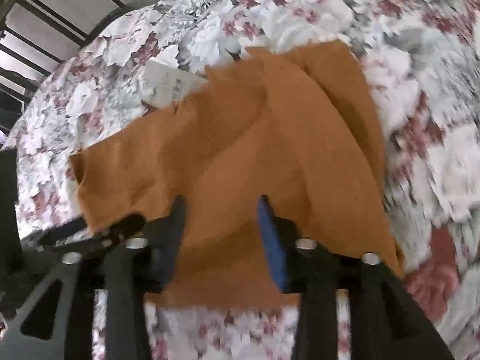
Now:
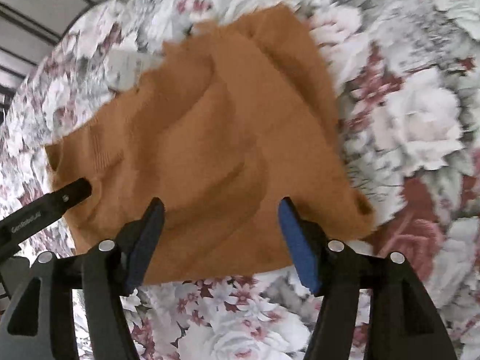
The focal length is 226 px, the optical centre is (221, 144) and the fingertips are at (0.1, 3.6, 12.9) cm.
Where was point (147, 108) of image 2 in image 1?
[186, 130]
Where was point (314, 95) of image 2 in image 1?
[365, 140]
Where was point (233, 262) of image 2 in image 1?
[264, 295]
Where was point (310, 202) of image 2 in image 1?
[348, 245]
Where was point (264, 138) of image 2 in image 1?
[312, 184]
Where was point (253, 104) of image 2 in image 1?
[303, 142]
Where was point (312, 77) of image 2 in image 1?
[364, 121]
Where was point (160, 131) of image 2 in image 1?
[200, 156]
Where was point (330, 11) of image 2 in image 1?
[381, 52]
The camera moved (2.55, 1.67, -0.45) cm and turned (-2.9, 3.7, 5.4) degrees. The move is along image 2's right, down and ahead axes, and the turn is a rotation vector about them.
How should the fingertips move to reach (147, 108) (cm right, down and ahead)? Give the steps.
Same point in image 1: (186, 130)
Lens distortion: too large to triangulate
Depth by eye ≈ 19.0 cm
Right of the camera ≈ -6.6 cm
Down from the camera ≈ -3.2 cm
From the fingertips = (right, down, depth) - fingertips = (-6.6, -3.2, 19.0) - (0.1, 3.6, 12.9) = (-6.7, -6.8, 6.1) cm
Between the fingers? no
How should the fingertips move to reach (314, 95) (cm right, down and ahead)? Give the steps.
Same point in image 1: (365, 140)
Lens distortion: too large to triangulate
Depth by eye ≈ 13.6 cm
Right of the camera ≈ 6.0 cm
Down from the camera ≈ -3.2 cm
From the fingertips = (right, down, depth) - fingertips = (6.0, -3.2, 13.6) - (0.1, 3.6, 12.9) = (5.9, -6.8, 0.7) cm
Between the fingers? no
